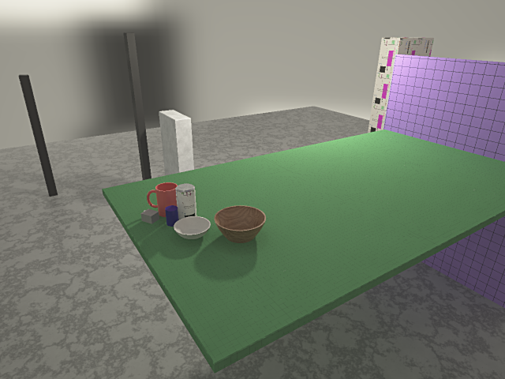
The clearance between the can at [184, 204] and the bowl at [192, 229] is 2.7 cm.
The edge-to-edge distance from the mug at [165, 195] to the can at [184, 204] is 1.4 cm.
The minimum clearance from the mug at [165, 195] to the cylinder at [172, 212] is 2.7 cm.
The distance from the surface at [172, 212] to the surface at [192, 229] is 9.1 cm.
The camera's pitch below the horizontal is 25°.
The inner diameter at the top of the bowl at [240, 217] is 15.9 cm.
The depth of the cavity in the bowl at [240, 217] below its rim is 5.9 cm.
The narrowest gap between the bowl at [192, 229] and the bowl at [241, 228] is 2.3 cm.
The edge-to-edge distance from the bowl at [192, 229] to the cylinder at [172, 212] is 2.9 cm.
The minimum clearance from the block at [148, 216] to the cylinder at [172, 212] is 4.0 cm.
